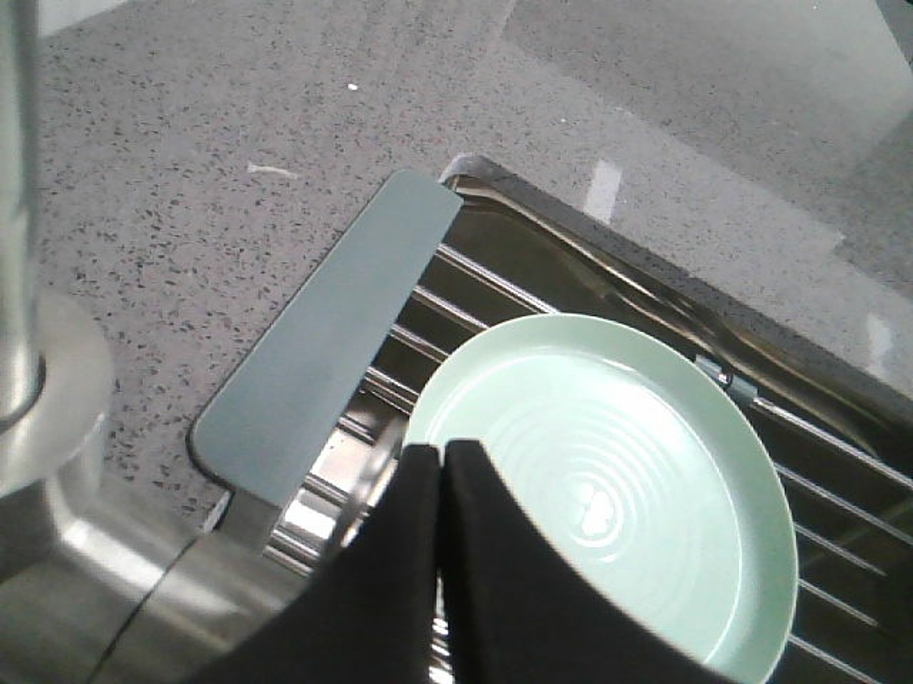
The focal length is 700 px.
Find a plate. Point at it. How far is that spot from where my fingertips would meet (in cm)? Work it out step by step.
Where the fingertips would meet: pixel (444, 488), depth ≈ 12.0 cm
Plate: pixel (638, 469), depth ≈ 35.4 cm
Ahead = object depth - fingertip depth = 35.4 - 12.0 = 23.4 cm
Right of the fingertips ≈ 9.8 cm
Down from the fingertips ≈ 4.8 cm
Total distance = sqrt(ahead^2 + right^2 + down^2) = sqrt(23.4^2 + 9.8^2 + 4.8^2) = 25.8 cm
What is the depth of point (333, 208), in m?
0.33
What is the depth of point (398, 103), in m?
0.41
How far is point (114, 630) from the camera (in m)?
0.13
